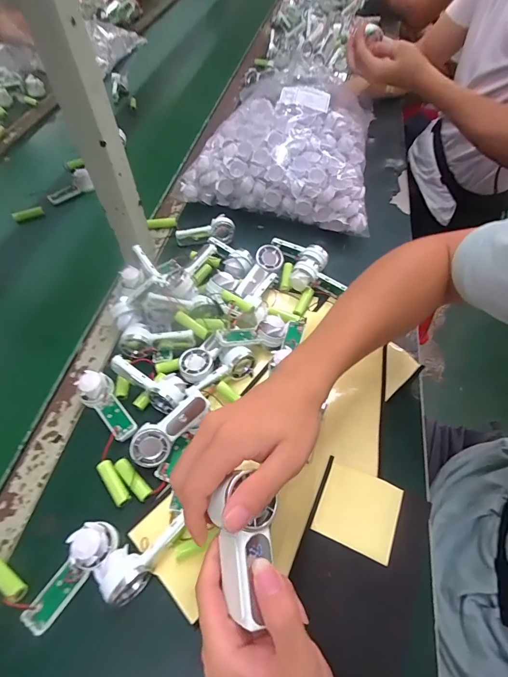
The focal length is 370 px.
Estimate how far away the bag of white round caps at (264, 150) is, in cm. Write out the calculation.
Edge pixels: (179, 187), (365, 187)
Physical size ~ 32.3 cm
Size in the image = 365 - 179 = 186 px
Depth = focal length * physical size / size in the image = 370 * 32.3 / 186 = 64.3 cm
